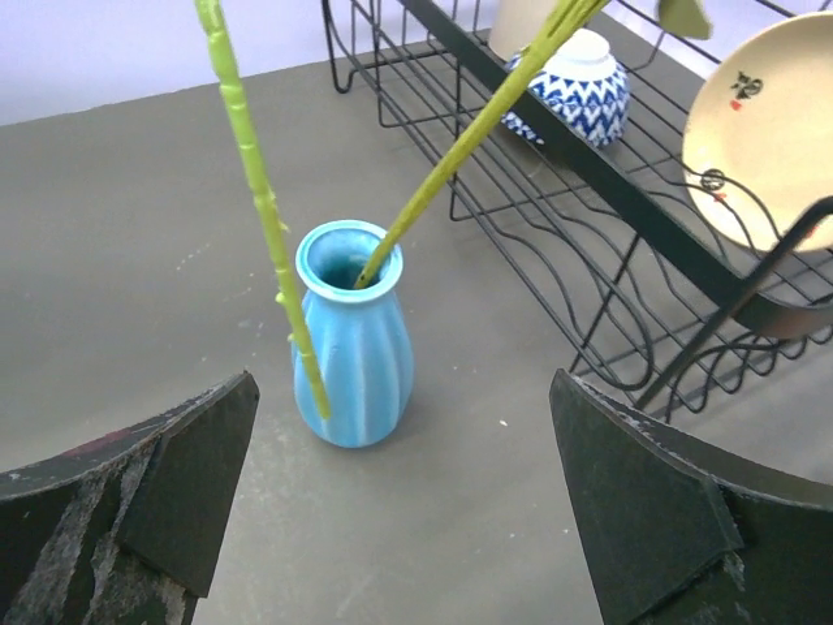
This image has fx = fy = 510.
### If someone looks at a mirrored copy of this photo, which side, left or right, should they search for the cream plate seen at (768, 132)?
left

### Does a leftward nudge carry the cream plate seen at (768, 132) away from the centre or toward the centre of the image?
toward the centre

